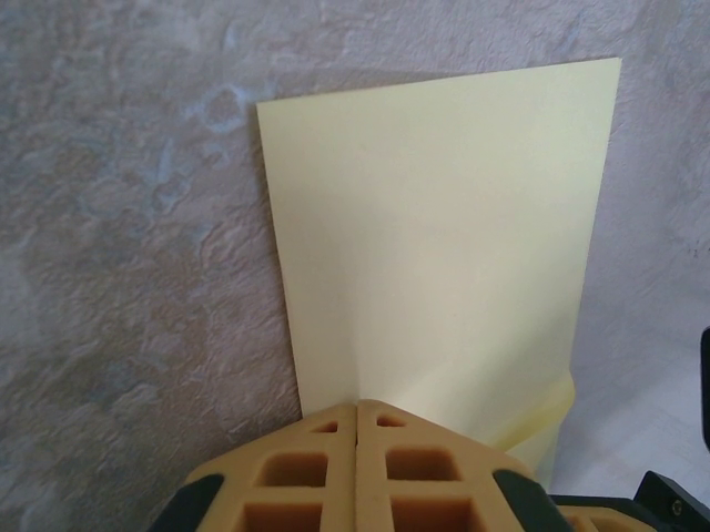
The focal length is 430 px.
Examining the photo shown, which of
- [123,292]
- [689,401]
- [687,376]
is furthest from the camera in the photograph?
[689,401]

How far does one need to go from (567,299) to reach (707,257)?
0.379 feet

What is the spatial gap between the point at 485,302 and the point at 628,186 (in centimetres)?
6.6

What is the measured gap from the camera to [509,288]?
0.369 feet

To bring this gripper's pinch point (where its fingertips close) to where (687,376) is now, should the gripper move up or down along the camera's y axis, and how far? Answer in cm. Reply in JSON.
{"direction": "down", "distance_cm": 2.9}

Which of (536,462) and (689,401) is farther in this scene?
(689,401)

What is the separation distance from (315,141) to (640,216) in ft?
0.416

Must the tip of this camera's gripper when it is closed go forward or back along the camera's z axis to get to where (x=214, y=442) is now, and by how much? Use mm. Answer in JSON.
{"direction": "back", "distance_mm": 18}

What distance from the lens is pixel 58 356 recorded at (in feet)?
0.188

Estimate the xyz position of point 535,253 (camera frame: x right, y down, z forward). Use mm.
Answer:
(49, -3, 114)

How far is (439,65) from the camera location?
0.078 m

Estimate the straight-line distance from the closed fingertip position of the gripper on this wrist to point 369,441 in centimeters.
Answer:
2.2

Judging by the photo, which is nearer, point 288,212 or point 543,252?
point 288,212

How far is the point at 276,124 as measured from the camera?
6.4 cm

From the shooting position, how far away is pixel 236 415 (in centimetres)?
7.7

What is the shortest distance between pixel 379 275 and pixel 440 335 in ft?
0.090

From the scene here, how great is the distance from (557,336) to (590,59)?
0.263 feet

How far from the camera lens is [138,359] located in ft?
0.209

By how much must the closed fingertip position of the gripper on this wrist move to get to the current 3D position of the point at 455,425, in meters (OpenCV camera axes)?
(0.028, 0.011, 0.025)

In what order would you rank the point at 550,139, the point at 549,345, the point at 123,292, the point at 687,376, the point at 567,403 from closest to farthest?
the point at 123,292
the point at 550,139
the point at 549,345
the point at 567,403
the point at 687,376

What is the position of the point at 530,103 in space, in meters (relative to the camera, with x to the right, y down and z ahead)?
(0.040, -0.035, 0.095)

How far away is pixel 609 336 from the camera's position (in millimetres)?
160

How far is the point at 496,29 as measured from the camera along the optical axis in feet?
0.270

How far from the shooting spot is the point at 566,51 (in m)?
0.096

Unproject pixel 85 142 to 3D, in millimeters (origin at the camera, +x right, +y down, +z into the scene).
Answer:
(-32, -15, 52)

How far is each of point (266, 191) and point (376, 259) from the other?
27 mm
